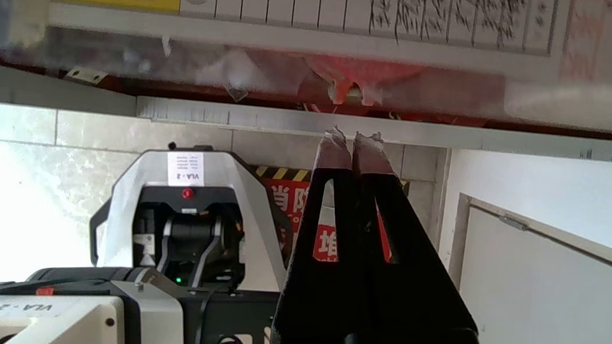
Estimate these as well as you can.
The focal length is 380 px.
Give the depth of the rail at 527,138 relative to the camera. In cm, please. 37.0cm
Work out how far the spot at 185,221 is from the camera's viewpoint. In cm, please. 118.7cm
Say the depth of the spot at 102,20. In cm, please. 17.6cm
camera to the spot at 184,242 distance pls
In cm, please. 120.2cm
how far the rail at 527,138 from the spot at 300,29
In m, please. 0.294m
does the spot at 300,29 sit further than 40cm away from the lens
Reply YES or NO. NO
